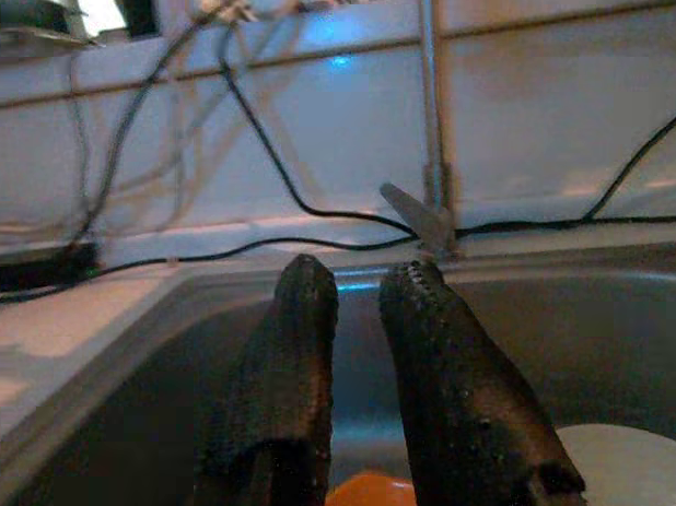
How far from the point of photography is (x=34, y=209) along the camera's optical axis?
0.499 meters

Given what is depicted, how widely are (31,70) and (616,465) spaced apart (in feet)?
2.088

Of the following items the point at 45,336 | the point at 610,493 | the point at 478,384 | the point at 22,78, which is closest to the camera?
the point at 478,384

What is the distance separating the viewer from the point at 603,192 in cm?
42.9

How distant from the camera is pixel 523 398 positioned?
6.2cm

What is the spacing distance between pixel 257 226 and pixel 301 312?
418mm

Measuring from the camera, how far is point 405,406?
77 millimetres

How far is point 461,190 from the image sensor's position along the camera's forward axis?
45.1 centimetres

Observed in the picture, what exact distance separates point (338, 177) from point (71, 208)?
1.009ft

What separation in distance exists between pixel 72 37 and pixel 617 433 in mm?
613

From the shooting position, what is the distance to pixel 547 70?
1.308ft

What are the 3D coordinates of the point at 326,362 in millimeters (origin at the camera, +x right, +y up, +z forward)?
(-2, -17, 68)

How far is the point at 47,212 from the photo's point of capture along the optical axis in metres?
0.498

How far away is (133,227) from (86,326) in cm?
15.8

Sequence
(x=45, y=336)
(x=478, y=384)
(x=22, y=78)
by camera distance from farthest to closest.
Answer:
(x=22, y=78), (x=45, y=336), (x=478, y=384)

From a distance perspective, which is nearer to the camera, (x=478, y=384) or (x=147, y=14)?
(x=478, y=384)

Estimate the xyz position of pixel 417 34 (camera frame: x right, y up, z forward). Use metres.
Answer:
(0.070, 0.193, 0.380)

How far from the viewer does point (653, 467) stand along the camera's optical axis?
0.322 meters

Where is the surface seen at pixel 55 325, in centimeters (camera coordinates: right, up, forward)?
(-25.6, -6.5, 39.0)

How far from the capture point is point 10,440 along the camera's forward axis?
0.804ft

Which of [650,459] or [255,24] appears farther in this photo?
[255,24]

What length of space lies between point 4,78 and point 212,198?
0.243 metres

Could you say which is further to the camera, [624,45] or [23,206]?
[23,206]
